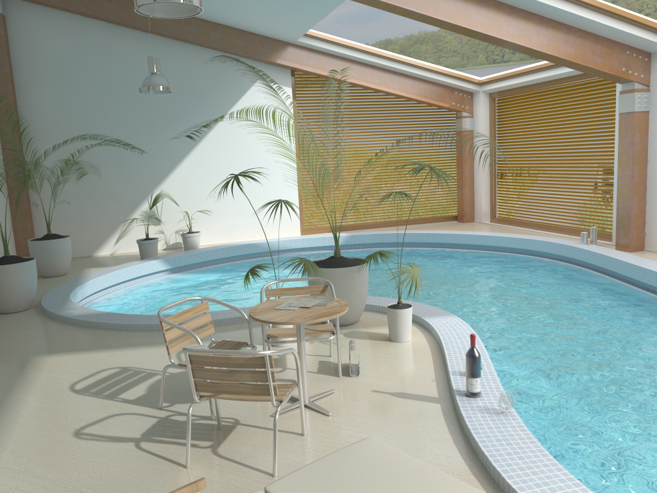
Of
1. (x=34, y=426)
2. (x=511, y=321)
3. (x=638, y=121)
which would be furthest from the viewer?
(x=638, y=121)

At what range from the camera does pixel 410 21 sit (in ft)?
61.0

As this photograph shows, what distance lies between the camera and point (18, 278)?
23.4 ft

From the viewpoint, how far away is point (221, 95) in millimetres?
11940

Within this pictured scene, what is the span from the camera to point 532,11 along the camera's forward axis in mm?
7917

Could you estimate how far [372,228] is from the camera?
1358 cm

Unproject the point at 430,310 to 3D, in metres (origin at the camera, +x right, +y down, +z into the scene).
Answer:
(1.10, 0.68, 6.09)

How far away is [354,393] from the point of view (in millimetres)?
4270

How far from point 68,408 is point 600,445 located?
12.5 feet

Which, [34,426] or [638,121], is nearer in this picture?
[34,426]

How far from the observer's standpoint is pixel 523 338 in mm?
6052

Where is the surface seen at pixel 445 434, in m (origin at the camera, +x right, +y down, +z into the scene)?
(0.74, 1.18, 3.58)

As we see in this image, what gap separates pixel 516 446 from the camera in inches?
127

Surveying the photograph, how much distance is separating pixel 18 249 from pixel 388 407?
941 cm

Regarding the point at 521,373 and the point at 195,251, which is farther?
the point at 195,251

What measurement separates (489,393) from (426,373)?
0.70 m

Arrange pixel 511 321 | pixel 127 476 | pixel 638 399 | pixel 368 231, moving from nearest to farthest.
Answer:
pixel 127 476 < pixel 638 399 < pixel 511 321 < pixel 368 231

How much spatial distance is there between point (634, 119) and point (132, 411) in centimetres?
828

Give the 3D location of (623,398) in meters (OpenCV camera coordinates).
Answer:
(2.34, 1.21, 4.51)

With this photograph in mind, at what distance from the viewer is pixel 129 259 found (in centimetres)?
1105

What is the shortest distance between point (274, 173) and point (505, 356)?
8.00m

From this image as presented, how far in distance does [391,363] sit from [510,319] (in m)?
2.52

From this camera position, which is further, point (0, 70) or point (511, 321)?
point (0, 70)
